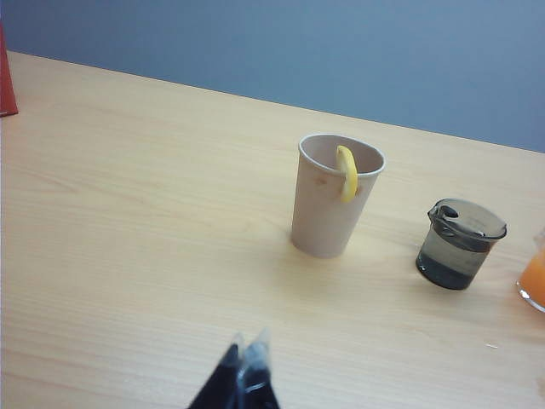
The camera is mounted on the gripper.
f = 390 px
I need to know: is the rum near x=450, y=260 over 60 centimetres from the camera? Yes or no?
no
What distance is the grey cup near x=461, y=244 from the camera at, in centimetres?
31.8 centimetres
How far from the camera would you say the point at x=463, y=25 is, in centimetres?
60.8 centimetres
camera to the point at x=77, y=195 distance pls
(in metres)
0.368 metres
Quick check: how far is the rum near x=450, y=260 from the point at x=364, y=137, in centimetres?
33.1 centimetres
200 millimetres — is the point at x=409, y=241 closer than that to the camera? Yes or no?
no
